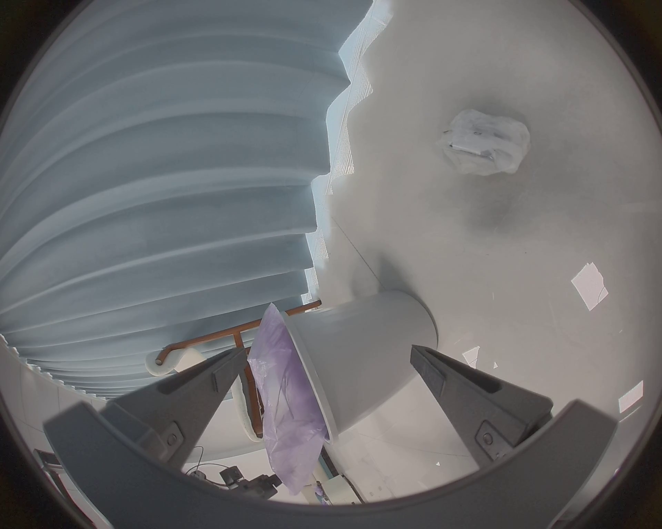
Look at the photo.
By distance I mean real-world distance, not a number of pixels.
Q1. distance from point <439, 235> to point <292, 163>?
A1. 35.0 centimeters

Q2. Distance, point <294, 259> to point <447, 226>?
A2. 52.1 centimeters

Q3. distance from camera to point <294, 259>?
A3. 65.5 centimeters

Q4. Point <292, 163> vs point <439, 235>: is the first one farther from the camera?
A4. Yes

Q5. Point <204, 150> vs point <190, 206>: is the first one nearer the camera?
A5. Yes

Q6. Give the depth of point <447, 226> relative to the camera.
A6. 23.7 centimeters

Q7. If I'm looking through this camera, how far away is point <383, 186>?
A7. 33.4 centimeters

Q8. Measure point <383, 186> to point <204, 150>, straight line.
A8. 38.0 centimeters

